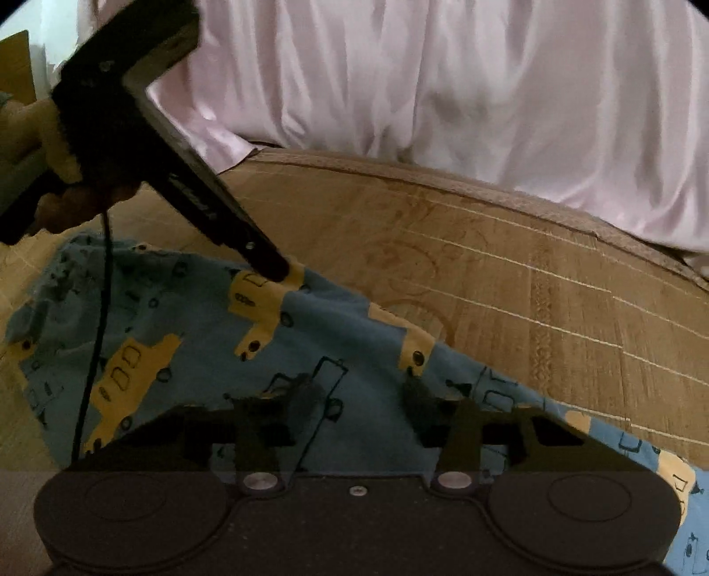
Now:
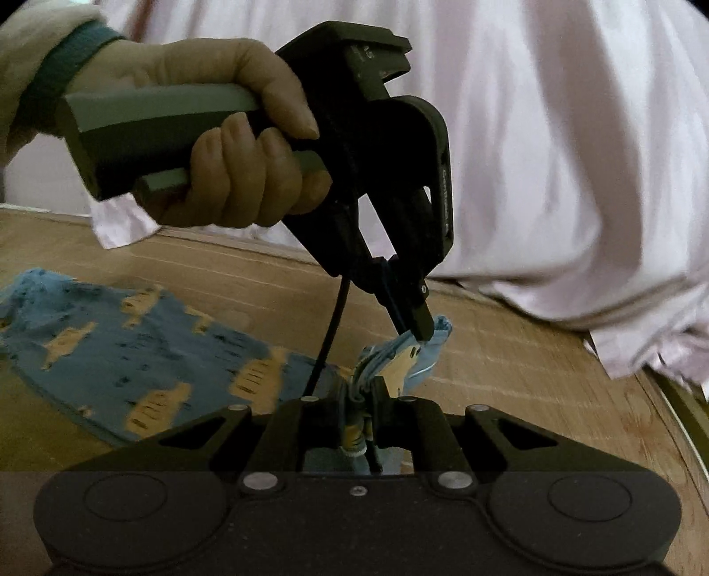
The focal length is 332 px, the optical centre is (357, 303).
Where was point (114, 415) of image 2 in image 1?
out of view
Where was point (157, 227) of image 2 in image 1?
[249, 150]
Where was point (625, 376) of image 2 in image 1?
out of view
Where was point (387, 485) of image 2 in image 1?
on the gripper
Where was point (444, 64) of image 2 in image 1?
out of view
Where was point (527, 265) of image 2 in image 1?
out of view
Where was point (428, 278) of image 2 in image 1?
[650, 245]
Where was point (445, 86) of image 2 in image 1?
out of view
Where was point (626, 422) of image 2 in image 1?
out of view
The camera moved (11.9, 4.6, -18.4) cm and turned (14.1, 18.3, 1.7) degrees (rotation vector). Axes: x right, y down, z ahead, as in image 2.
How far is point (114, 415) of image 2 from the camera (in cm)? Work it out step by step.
Same point in image 1: out of view, so can't triangulate
Estimated depth ≈ 20.6 cm
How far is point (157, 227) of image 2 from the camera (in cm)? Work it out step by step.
Same point in image 1: (249, 150)
Lens distortion: too large to triangulate
Estimated depth ≈ 55.7 cm
